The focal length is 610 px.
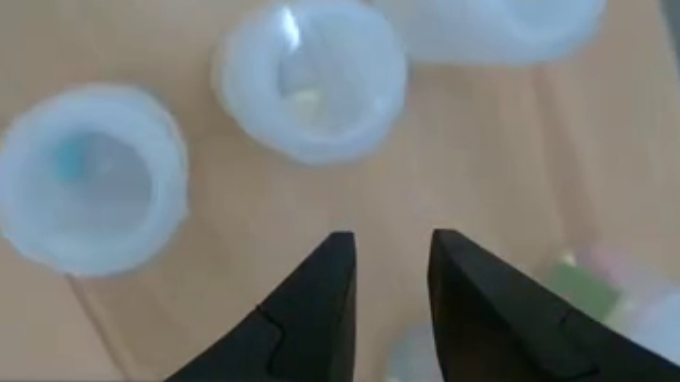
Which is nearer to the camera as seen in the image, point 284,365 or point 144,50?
point 284,365

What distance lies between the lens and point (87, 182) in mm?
104

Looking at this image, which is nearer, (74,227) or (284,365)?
(284,365)

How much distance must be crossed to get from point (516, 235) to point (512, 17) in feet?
0.306

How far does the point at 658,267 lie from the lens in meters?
0.215

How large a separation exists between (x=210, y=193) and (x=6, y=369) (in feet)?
0.671

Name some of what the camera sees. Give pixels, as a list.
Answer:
- smaller pale translucent bottles [312,76]

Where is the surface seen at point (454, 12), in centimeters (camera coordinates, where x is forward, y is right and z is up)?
(13.0, 2.5, 3.8)

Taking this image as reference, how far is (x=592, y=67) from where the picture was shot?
0.191m

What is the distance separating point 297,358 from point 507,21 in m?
0.082

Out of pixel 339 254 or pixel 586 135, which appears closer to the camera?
pixel 339 254

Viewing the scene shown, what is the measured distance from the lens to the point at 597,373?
0.062 metres

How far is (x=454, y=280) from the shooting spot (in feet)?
0.315

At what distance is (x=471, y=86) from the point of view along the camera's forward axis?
0.181m

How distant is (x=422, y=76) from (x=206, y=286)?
0.085 m

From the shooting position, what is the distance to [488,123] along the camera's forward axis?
185 mm

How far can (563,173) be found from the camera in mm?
196

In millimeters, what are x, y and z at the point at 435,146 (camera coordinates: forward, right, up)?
(181, 28, 13)
